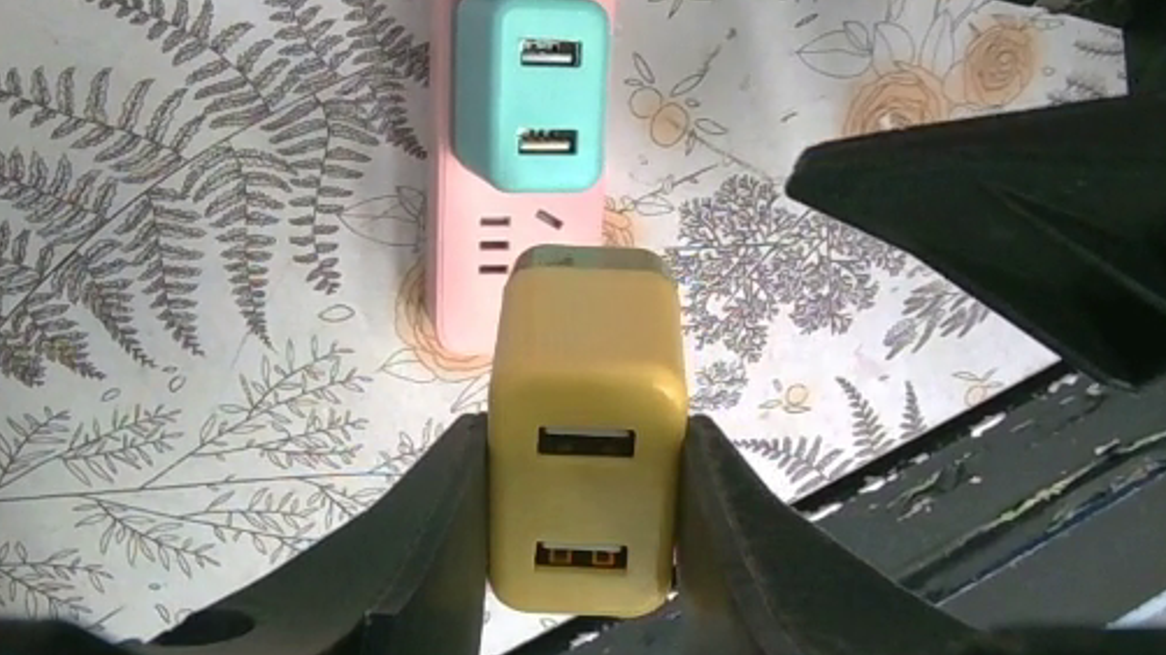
With two side-by-side cameras at this spot, which would have the bigger pixel offset between views: the yellow plug or the pink power strip? -> the yellow plug
Would an on-camera flash light the pink power strip more strongly than the yellow plug? -> no
If the photo is rotated 90 degrees clockwise, which ends up farther right: the pink power strip or the yellow plug? -> the pink power strip
